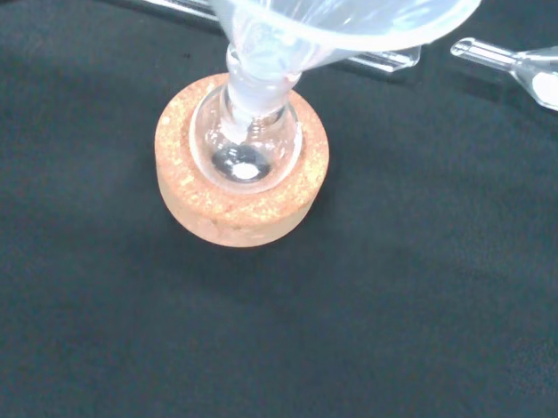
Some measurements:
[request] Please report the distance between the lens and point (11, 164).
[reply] 25.2 cm
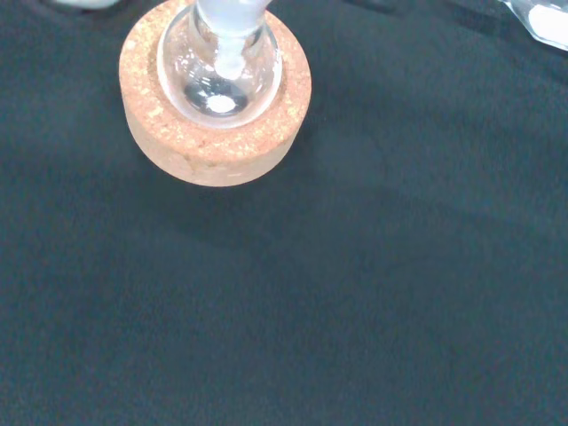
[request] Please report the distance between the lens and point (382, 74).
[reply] 27.5 cm
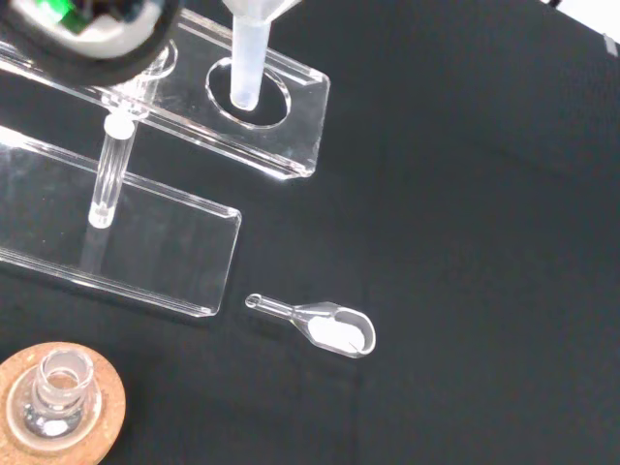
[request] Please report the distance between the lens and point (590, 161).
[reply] 72.8 cm
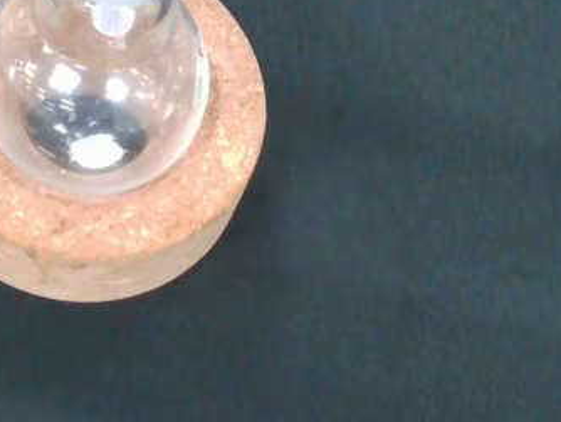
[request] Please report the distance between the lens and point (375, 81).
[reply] 27.7 cm
